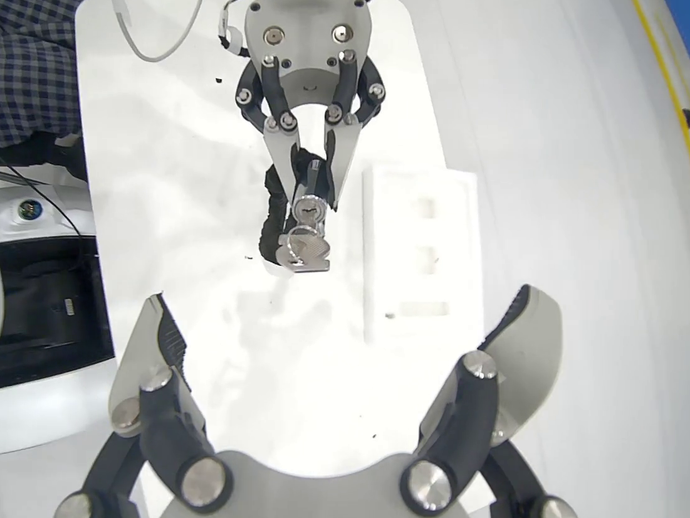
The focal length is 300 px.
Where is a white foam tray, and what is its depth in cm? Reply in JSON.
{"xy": [418, 248], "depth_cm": 50.6}
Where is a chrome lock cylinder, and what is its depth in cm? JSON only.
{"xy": [309, 208], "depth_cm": 16.6}
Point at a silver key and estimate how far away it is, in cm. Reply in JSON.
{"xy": [303, 254], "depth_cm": 17.9}
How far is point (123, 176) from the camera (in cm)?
43.9
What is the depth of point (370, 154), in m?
0.530
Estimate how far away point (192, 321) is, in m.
0.450
